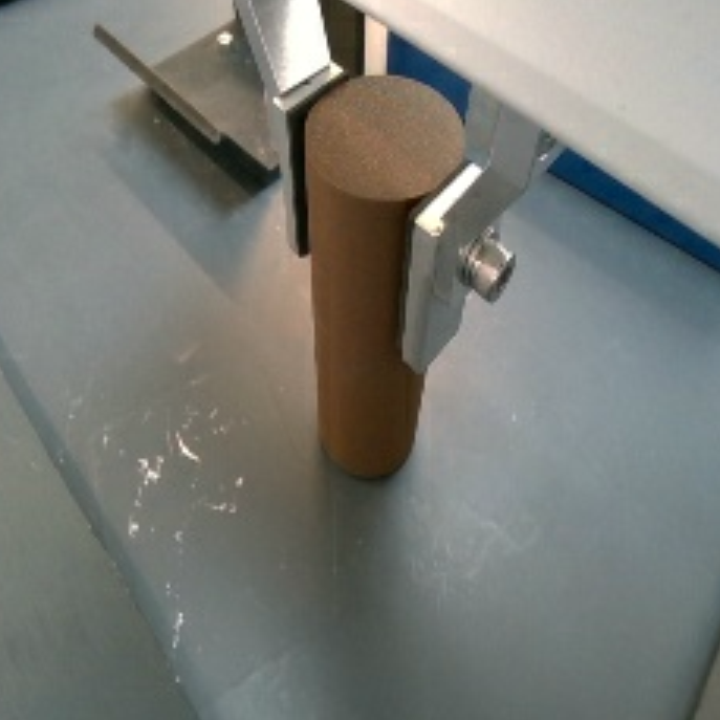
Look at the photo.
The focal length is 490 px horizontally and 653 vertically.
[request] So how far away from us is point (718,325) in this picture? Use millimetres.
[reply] 233 mm
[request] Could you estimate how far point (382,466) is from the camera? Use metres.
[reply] 0.187 m
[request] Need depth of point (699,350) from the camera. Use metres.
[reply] 0.226 m
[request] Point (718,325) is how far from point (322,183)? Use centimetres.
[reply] 21.2 cm
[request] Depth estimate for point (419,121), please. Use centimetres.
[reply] 12.7 cm
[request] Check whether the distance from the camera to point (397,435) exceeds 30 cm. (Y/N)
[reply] N
